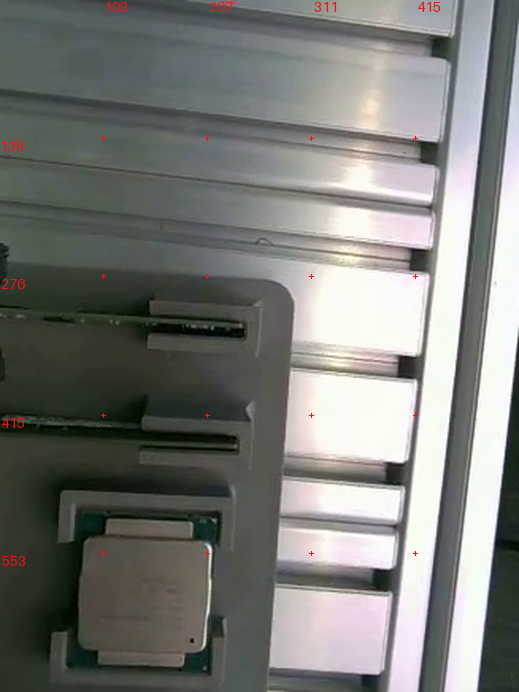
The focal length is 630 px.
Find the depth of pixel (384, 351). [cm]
Its depth is about 23.5 cm.
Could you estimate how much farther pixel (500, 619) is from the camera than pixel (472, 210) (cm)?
Roughly 97.3 cm.
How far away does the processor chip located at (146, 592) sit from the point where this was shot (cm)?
I'd estimate 21.1 cm.
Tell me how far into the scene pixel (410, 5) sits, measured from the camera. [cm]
Around 22.2 cm.
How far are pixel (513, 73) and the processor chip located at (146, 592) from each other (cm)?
Approximately 22.5 cm.
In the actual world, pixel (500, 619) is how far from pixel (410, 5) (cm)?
roughly 122.4 cm
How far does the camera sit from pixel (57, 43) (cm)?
That's 20.8 cm.
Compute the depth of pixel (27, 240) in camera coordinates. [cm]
Looks like 21.2 cm.
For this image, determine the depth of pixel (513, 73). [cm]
Close to 22.8 cm.
